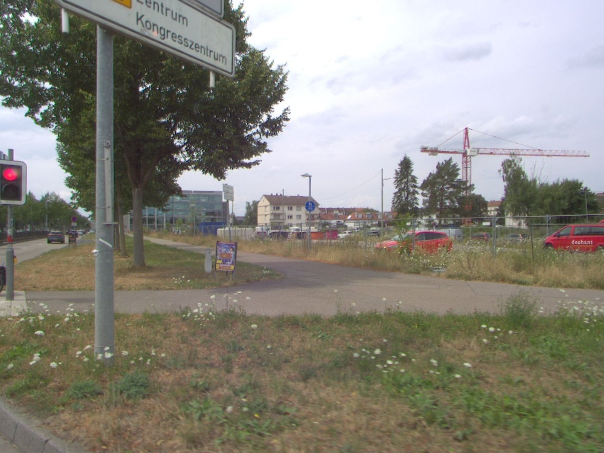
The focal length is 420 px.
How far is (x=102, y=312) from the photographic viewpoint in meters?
7.36

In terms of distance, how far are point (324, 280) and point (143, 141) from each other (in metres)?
8.20

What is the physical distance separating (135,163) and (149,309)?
9535mm

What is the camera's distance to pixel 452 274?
1370 cm

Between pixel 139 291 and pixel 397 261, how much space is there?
9840 millimetres

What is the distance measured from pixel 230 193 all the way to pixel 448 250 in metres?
10.5

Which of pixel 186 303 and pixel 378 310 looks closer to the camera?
pixel 378 310

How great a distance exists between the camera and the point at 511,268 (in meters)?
13.3

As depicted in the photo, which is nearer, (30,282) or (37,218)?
(30,282)

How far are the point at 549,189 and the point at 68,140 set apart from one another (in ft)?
220

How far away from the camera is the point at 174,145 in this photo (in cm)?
1530

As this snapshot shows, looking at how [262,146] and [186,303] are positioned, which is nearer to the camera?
[186,303]

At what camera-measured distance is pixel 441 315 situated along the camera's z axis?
7845 mm

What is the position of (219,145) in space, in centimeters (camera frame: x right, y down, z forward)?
(-275, -260, 1409)

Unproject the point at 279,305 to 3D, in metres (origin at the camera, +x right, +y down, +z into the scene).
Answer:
(-0.50, 1.66, 9.19)

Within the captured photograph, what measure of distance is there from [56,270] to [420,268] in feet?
44.3

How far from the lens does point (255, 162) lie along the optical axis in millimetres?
16815

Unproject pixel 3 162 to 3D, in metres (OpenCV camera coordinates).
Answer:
(-6.89, -1.42, 9.40)

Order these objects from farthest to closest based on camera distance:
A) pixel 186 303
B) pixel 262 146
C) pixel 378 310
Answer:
pixel 262 146 → pixel 186 303 → pixel 378 310

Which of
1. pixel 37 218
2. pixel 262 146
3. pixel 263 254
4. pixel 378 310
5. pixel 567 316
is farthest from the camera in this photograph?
pixel 37 218

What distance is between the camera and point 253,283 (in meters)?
13.0

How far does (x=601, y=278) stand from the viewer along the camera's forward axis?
11.4m

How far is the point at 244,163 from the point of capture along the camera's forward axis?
16.8 meters
